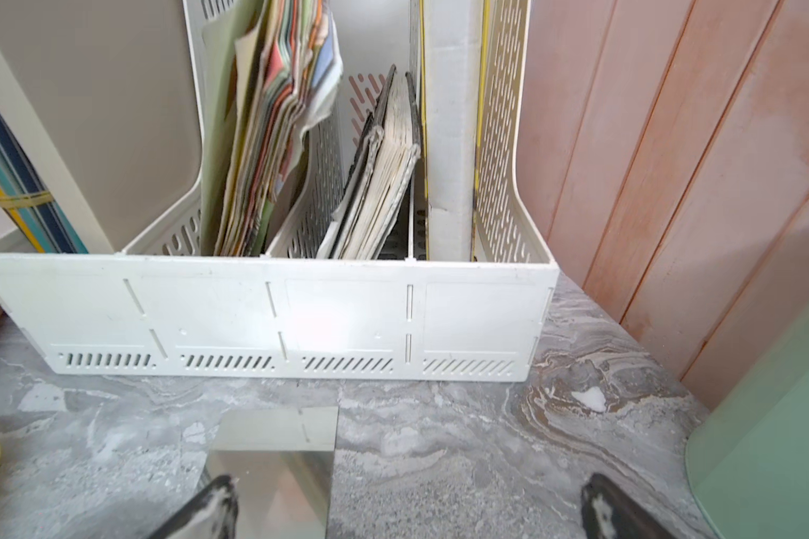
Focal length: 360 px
Q: How far should you strafe to line up with the metal scraper at (276, 475)? Measure in millimetres. A rough figure will do. Don't use digits.
A: seventy-nine millimetres left
Q: How far must the end effector move forward until its tips are level with the metal scraper at (276, 475)? Measure in millimetres. A rough figure will do. Don't use digits.
A: seventy-seven millimetres
